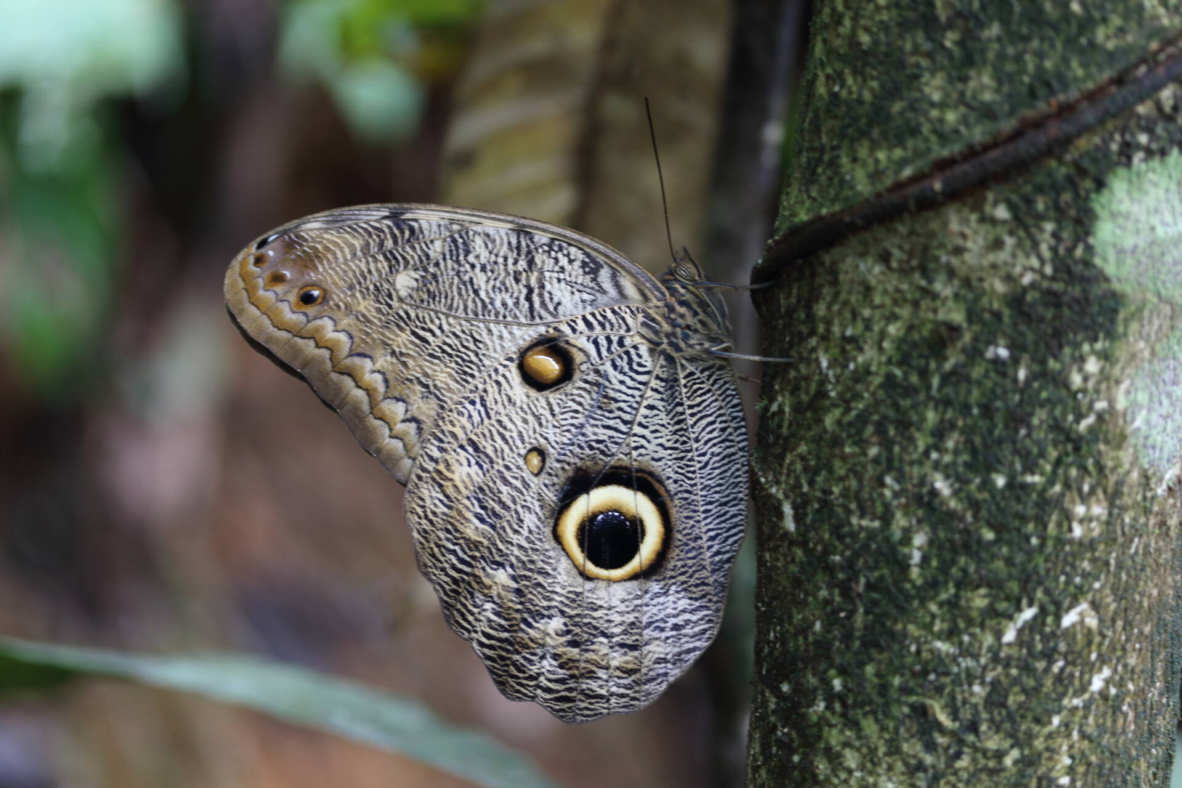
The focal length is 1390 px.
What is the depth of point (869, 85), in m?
0.152
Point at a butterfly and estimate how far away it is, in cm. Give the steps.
Pixel: (526, 431)
Endpoints: (338, 212), (707, 644)
Size in the image = √((707 - 338)² + (644 - 212)²) = 568 px
Real size ≈ 8.9 cm
Depth = focal length · real size / size in the image = 1390 · 8.9 / 568 = 21.8 cm
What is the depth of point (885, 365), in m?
0.151
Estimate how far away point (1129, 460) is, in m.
0.147
